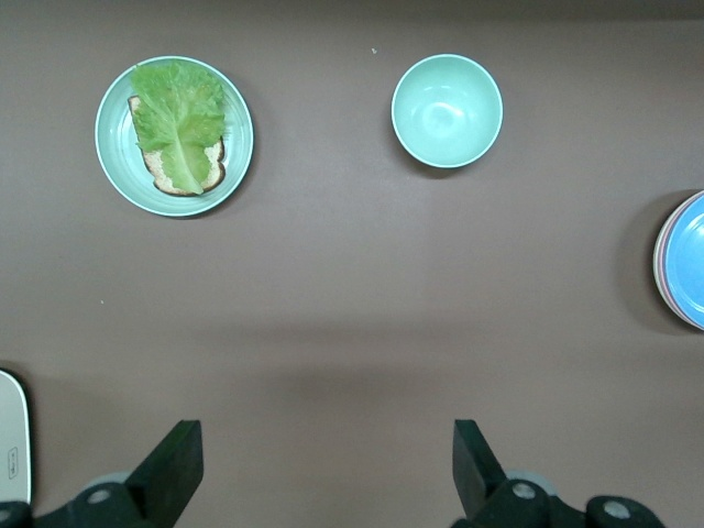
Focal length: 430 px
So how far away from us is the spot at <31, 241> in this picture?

Somewhere near 56.4 centimetres.

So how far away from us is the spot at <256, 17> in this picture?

Somewhere near 55.2 centimetres.

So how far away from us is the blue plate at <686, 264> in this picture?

Somewhere near 56.0 centimetres.

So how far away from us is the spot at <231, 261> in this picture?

Somewhere near 56.9 centimetres.

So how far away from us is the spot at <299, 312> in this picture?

Somewhere near 57.4 centimetres.

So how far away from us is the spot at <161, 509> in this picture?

Somewhere near 11.9 centimetres.

